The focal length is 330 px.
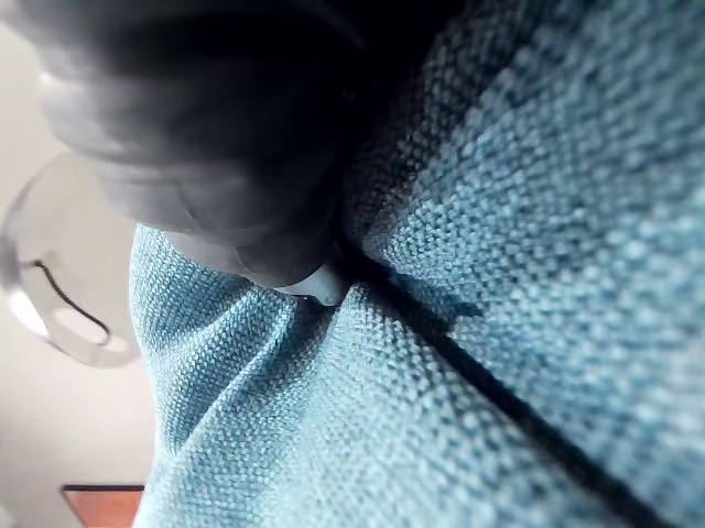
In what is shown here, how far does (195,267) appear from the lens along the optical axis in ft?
0.296

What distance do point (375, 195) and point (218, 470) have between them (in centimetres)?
7.7

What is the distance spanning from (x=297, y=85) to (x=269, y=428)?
0.075 meters

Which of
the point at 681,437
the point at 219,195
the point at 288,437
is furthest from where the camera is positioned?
the point at 288,437

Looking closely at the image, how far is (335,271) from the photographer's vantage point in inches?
3.02

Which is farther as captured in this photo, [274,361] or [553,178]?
[274,361]

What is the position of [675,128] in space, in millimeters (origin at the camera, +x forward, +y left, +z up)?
(36, -37, 17)

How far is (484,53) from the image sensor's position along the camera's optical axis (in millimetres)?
47

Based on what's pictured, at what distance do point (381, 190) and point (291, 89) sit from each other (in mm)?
23

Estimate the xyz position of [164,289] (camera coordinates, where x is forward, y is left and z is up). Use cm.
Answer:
(9.4, 5.1, -0.4)

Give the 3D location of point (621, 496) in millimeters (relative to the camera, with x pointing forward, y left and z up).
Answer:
(38, -32, -25)

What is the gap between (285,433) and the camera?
0.079m

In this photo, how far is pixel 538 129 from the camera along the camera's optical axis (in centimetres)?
4.4

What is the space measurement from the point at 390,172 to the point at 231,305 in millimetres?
62

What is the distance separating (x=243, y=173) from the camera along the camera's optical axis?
0.054 meters

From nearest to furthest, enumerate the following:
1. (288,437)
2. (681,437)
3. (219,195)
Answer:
(681,437) → (219,195) → (288,437)

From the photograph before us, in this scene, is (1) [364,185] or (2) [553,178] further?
(1) [364,185]

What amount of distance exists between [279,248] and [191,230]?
0.054 ft

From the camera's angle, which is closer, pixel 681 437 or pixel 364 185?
pixel 681 437

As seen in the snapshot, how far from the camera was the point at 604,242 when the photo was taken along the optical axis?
42 millimetres

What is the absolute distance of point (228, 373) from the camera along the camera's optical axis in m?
0.096

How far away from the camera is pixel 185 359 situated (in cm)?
9.5
